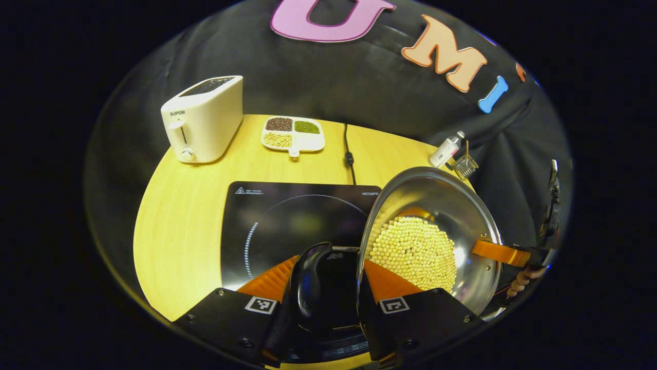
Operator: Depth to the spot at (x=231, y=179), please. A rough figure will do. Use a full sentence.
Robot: In camera coordinates, the spot at (x=231, y=179) has a depth of 0.27 metres.
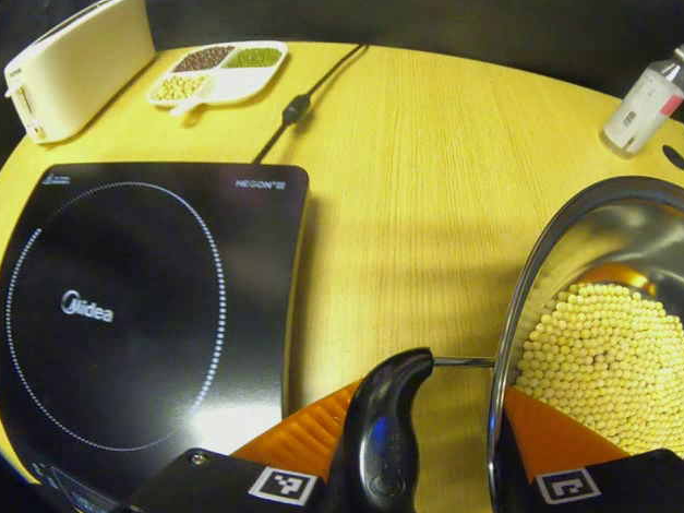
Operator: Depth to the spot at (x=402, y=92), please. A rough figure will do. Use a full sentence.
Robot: In camera coordinates, the spot at (x=402, y=92) has a depth of 0.34 metres.
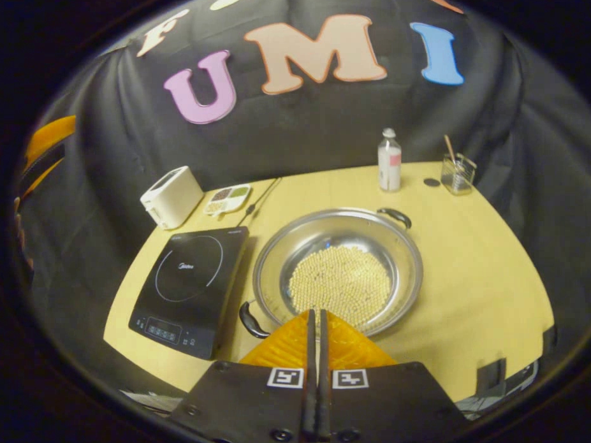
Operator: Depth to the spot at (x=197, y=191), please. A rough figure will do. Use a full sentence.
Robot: In camera coordinates, the spot at (x=197, y=191) has a depth of 0.73 metres.
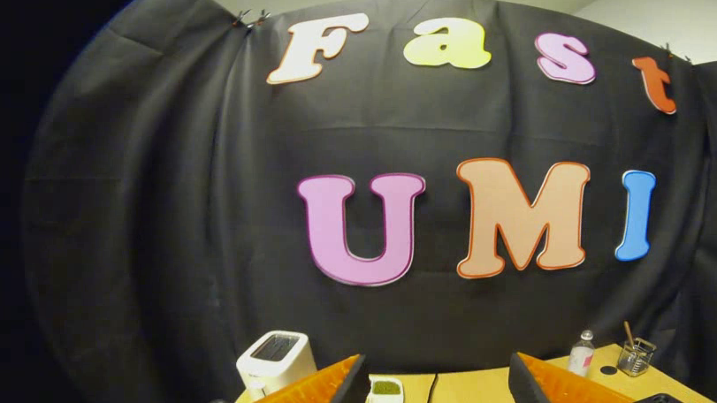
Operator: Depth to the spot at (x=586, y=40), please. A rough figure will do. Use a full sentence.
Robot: In camera coordinates, the spot at (x=586, y=40) has a depth of 0.51 metres.
